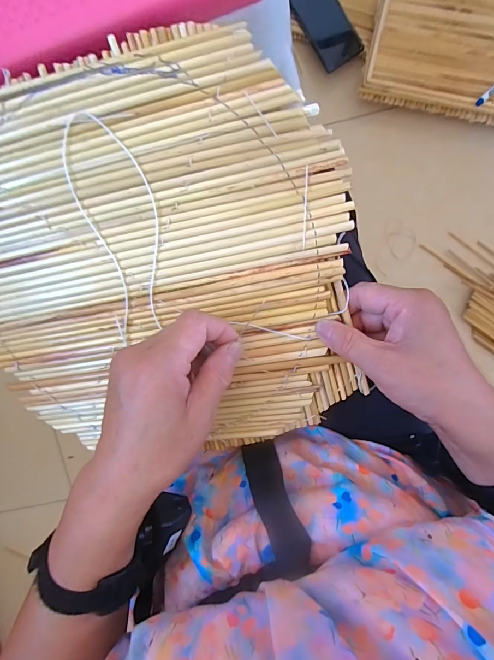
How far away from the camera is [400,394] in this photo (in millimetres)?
229

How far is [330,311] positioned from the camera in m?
0.268

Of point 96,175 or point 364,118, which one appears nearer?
point 96,175

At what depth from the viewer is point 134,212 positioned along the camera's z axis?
264mm

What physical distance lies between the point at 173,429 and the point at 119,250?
5.47 inches

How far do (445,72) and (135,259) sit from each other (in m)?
0.643

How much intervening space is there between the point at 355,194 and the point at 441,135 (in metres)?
0.167

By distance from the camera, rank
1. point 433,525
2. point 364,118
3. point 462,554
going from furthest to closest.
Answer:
point 364,118 > point 433,525 > point 462,554

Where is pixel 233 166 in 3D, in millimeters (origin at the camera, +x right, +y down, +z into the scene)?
(-8, -103, 251)

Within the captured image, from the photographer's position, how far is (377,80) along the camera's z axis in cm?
63.7

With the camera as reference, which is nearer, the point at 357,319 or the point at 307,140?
the point at 307,140

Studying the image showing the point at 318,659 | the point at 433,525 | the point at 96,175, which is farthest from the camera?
the point at 96,175

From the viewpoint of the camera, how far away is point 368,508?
0.845ft

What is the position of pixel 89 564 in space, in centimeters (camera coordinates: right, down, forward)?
(-9.6, 14.4, 20.8)

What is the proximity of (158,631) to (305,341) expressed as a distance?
0.208 metres

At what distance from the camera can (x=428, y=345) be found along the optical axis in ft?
0.739

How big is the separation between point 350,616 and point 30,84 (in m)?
0.373

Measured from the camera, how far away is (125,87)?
0.809 feet

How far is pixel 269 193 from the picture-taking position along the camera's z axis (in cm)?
25.3

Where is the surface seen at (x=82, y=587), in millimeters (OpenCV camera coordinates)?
(-102, 161, 211)

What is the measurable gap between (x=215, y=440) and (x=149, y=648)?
144 mm

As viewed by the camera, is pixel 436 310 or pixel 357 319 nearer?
pixel 436 310

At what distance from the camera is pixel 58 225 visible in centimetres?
27.3
